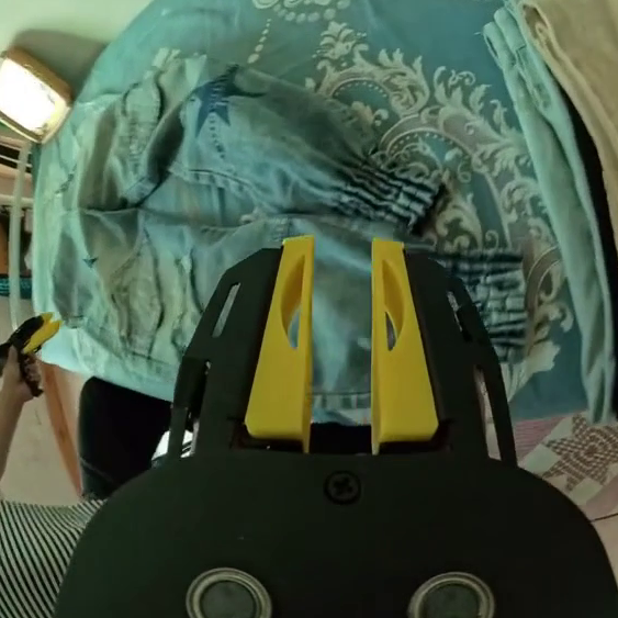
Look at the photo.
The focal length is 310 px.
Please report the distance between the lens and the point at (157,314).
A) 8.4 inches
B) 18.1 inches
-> B
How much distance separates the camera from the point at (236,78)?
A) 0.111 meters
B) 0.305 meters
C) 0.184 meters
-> B
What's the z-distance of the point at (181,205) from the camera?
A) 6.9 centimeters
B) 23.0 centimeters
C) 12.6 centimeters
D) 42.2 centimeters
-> D
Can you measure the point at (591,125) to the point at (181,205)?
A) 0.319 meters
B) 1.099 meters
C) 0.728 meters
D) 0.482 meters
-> D
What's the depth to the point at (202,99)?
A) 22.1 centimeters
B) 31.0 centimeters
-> B
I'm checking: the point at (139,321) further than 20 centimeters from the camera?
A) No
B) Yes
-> B
